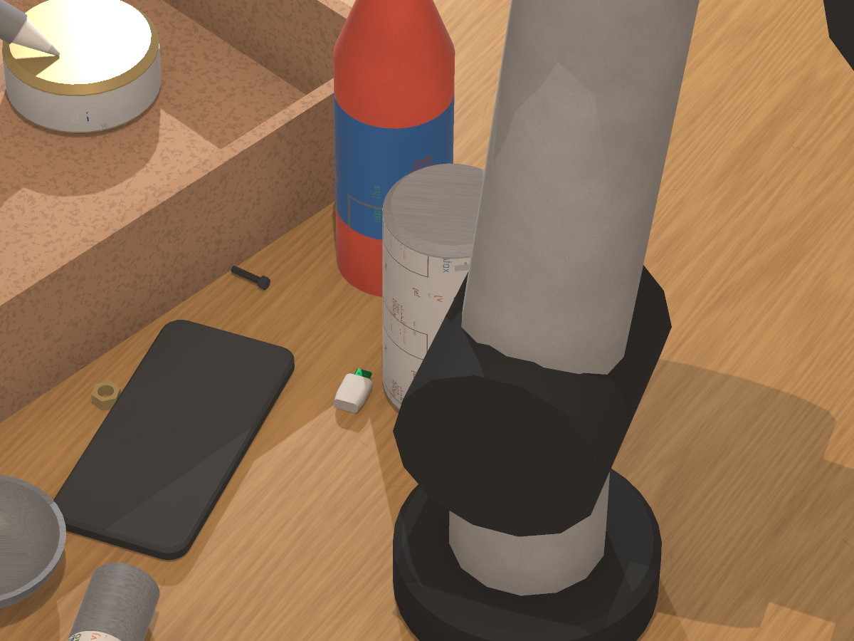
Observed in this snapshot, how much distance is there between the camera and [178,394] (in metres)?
1.62

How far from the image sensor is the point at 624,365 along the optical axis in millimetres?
1420

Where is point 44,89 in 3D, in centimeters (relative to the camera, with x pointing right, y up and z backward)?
(-20.5, 12.3, -174.8)

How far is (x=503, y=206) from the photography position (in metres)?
1.34

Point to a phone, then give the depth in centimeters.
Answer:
[174, 439], 159.9 centimeters

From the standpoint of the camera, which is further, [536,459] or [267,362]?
[267,362]

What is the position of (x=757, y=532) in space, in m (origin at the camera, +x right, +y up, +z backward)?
(0.159, -0.102, -1.570)

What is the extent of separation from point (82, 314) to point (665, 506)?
0.997 ft

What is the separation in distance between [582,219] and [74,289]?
368 mm

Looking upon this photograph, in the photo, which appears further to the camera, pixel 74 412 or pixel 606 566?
pixel 74 412

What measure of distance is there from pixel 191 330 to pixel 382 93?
0.539ft

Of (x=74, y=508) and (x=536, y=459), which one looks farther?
(x=74, y=508)

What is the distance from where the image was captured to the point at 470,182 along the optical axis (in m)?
1.56

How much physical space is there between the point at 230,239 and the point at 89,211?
3.50 inches

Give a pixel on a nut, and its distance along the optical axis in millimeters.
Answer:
[105, 390], 1630 millimeters

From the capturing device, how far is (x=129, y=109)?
1.77 m

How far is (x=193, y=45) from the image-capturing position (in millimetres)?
1825

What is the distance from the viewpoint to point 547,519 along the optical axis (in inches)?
56.21

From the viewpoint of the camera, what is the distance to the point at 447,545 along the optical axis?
1515 mm
